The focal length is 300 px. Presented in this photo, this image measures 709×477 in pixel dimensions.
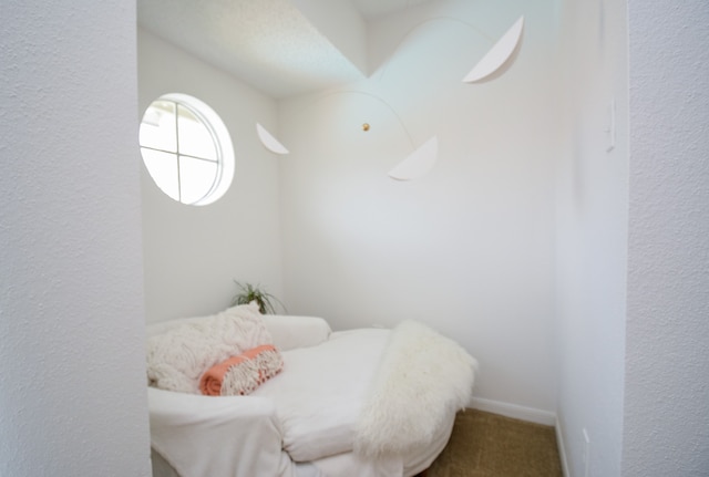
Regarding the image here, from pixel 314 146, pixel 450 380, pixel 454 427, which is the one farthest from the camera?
pixel 314 146

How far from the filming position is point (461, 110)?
213 centimetres

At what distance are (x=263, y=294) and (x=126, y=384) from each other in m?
1.88

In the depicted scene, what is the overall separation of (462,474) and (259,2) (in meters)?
2.68

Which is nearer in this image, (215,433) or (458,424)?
(215,433)

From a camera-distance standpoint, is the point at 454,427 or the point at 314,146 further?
the point at 314,146

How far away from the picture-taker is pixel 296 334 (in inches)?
84.5

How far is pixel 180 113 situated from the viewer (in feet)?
7.23

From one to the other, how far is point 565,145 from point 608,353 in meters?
1.22

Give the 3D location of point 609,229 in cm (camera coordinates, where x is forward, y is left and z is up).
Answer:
(79, -66, 2)

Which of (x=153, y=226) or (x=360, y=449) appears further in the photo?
(x=153, y=226)

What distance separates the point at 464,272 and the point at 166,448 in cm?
188

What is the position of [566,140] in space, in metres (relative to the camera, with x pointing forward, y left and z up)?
(1.56, -1.09, 0.51)

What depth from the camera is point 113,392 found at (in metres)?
0.59

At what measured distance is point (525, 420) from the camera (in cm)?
199

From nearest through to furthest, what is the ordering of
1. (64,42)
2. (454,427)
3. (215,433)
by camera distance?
(64,42), (215,433), (454,427)

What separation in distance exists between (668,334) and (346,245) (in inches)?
83.3

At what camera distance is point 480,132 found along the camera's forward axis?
208 centimetres

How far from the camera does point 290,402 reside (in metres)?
1.45

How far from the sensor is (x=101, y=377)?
1.89 feet

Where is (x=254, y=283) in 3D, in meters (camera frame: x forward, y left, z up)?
(2.57, 0.85, -0.38)

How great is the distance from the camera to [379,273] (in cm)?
246

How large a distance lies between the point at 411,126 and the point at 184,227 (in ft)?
5.84
